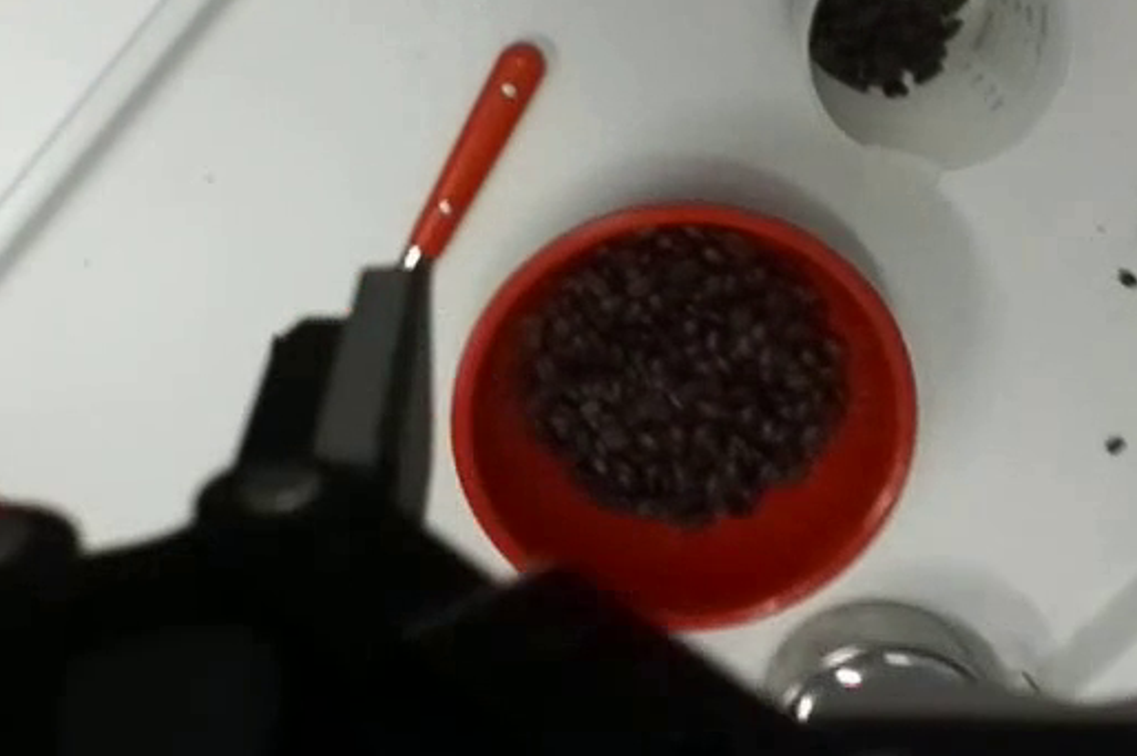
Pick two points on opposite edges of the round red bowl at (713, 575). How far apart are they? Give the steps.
True span ≈ 17.1 cm
Opposite edges: (475, 327), (898, 490)
Span in the image = sqrt((898 - 475)^2 + (490 - 327)^2) = 453 px
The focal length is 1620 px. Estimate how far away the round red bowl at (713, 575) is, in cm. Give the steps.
Depth = focal length * true span / span in the image = 1620 * 17.1 / 453 = 61.2 cm
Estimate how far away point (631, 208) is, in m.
0.62
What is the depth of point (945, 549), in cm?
67.1
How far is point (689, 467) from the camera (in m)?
0.63
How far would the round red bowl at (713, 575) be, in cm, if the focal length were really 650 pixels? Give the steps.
Depth = focal length * true span / span in the image = 650 * 17.1 / 453 = 24.5 cm
